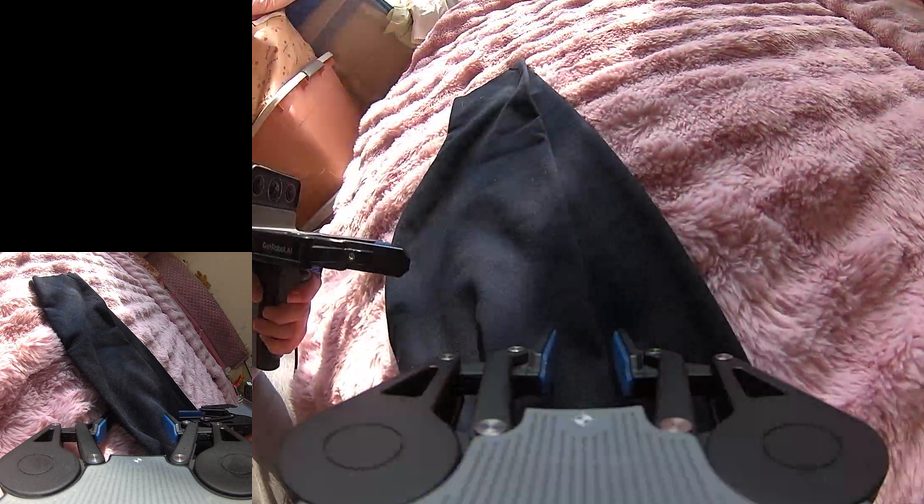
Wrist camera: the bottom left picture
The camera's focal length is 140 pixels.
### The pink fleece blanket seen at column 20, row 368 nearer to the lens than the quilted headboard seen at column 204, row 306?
yes

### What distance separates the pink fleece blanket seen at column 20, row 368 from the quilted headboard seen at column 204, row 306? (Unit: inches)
In the real scene, the pink fleece blanket seen at column 20, row 368 and the quilted headboard seen at column 204, row 306 are separated by 78.6 inches, point to point.

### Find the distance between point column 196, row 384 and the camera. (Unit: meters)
In this image, the depth of point column 196, row 384 is roughly 0.426 meters.

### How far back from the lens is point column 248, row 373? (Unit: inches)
In camera coordinates, point column 248, row 373 has a depth of 61.1 inches.

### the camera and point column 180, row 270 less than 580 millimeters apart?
no

